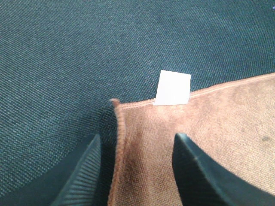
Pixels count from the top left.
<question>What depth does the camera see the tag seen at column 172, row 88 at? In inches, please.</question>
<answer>About 7 inches</answer>
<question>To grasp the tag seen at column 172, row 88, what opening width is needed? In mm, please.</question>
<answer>About 29 millimeters</answer>
